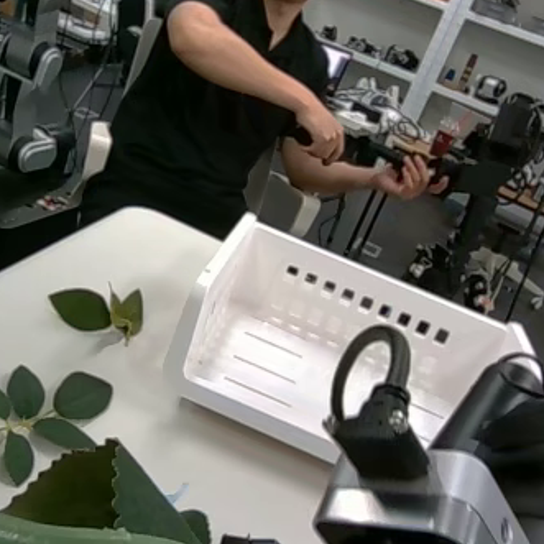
Query: What is the Euclidean distance between the dark green leaf at (76, 396) and the white slotted box at (268, 331)?
A: 0.29 m
B: 0.20 m
Result: A
Query: how wide would u say the dark green leaf at (76, 396) is
A: 0.11 m
B: 0.07 m
C: 0.05 m
Result: C
Query: ok so the dark green leaf at (76, 396) and the white slotted box at (268, 331), which one is further away from the camera in this shot
A: the white slotted box
B: the dark green leaf
Result: A
